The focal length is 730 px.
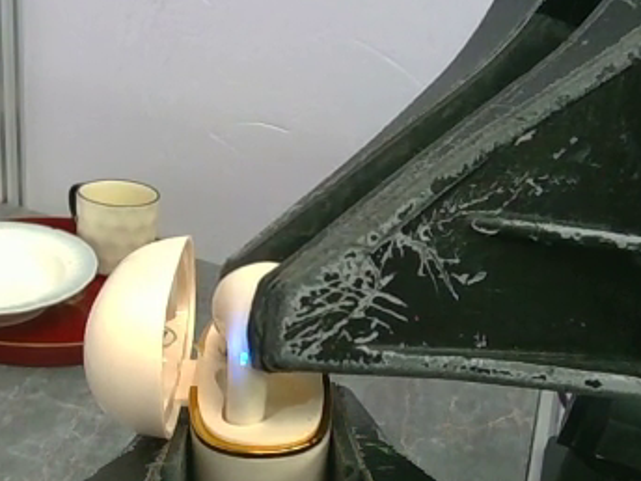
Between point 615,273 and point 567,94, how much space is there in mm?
31

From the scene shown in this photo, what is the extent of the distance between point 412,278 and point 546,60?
0.137ft

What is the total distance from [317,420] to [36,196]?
967 mm

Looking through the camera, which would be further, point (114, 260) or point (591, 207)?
point (114, 260)

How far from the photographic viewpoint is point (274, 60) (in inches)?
32.54

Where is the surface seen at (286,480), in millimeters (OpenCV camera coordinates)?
(-5, 36, 106)

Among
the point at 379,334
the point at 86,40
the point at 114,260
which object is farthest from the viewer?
the point at 86,40

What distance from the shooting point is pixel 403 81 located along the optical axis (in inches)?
31.01

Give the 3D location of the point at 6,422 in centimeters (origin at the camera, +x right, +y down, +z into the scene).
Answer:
(-24.4, 14.0, 54.0)

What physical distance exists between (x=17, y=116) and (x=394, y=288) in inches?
37.75

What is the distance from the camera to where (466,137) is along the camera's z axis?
11.0cm

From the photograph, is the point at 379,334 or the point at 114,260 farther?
the point at 114,260

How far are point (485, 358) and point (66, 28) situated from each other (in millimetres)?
903

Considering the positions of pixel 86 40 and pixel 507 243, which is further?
pixel 86 40

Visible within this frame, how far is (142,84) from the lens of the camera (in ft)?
2.914

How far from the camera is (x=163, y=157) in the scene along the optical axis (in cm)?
90.6

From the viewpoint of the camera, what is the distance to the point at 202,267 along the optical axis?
2.869 ft

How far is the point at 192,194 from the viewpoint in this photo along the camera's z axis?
35.62 inches

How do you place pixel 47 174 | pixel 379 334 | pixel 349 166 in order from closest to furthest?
pixel 379 334 < pixel 349 166 < pixel 47 174

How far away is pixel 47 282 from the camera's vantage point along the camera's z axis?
0.709 m

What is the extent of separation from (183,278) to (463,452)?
524 mm

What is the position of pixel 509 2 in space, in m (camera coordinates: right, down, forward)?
(0.037, -0.046, 0.150)

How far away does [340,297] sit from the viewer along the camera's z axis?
101mm
